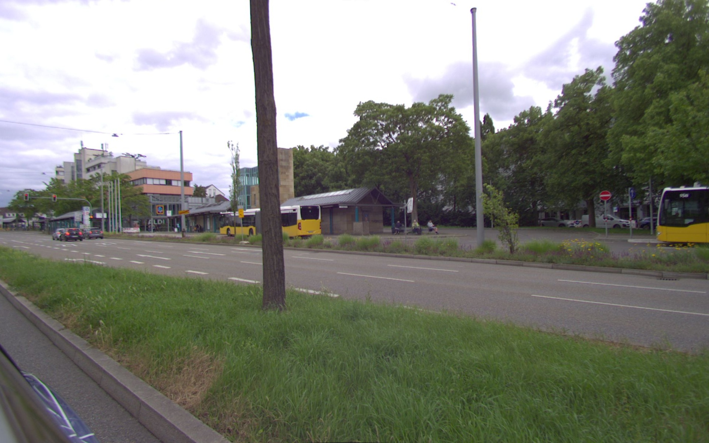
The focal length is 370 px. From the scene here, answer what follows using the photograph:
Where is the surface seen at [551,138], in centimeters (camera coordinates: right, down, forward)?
(1914, -747, 3476)

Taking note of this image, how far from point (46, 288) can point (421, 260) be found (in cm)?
1278

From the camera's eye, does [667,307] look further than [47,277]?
No

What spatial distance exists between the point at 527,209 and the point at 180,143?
39215 mm

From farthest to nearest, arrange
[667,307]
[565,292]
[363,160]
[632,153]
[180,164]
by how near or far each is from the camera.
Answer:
[180,164]
[363,160]
[632,153]
[565,292]
[667,307]

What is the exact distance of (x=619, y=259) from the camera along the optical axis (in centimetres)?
1204

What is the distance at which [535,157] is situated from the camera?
44.3 metres

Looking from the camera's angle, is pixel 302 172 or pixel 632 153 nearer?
pixel 632 153

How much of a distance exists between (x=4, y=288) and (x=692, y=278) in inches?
703

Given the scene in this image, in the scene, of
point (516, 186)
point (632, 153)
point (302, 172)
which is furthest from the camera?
point (302, 172)

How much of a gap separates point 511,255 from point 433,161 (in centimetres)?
2178

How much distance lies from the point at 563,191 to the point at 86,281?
42.4 metres

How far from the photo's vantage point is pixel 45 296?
661cm

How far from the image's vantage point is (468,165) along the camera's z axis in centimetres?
3212

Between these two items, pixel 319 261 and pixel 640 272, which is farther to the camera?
pixel 319 261

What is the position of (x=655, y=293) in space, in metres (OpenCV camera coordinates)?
(6.69, 1.56, 8.05)

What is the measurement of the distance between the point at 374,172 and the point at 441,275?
2249 cm

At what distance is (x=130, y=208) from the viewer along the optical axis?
78431mm

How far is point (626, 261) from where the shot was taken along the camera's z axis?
11875 millimetres

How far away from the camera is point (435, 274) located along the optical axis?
37.9 ft

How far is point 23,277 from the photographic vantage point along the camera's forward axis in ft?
29.4

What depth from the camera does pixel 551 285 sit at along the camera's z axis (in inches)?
363

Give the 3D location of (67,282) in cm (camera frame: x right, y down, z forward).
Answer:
(-583, 125, 762)
